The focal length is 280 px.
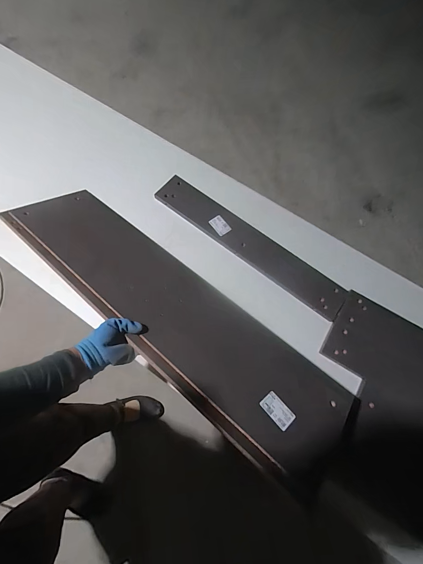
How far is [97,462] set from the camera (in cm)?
106.5

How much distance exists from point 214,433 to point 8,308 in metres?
1.139

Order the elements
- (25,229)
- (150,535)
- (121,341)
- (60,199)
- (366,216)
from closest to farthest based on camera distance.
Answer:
(121,341)
(25,229)
(60,199)
(150,535)
(366,216)

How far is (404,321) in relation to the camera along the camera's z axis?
0.724m

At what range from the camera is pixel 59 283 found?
717 mm

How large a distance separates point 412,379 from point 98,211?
3.061ft

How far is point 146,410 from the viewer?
1.087 m

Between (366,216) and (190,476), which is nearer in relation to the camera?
(190,476)

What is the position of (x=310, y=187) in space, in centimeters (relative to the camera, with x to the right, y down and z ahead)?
(57.2, -54.8, 160.4)

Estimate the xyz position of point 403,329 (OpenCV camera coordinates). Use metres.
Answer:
(0.495, 0.123, 0.710)

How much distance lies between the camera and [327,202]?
5.206 ft

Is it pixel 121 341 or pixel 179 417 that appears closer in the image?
pixel 121 341

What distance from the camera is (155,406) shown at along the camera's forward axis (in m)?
1.103

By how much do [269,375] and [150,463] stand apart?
2.472 ft

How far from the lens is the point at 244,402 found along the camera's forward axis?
0.694 metres

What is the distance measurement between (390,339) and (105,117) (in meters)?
1.225

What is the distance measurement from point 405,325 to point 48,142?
146.2 cm

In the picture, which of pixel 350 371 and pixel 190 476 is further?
pixel 190 476

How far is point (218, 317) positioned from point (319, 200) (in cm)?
119.1

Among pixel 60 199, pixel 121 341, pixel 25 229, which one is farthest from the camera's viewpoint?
pixel 60 199

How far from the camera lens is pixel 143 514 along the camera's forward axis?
106.0cm

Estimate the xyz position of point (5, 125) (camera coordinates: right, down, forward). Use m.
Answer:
(-0.851, -0.647, 1.143)

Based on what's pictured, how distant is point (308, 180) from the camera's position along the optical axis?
1.601 m
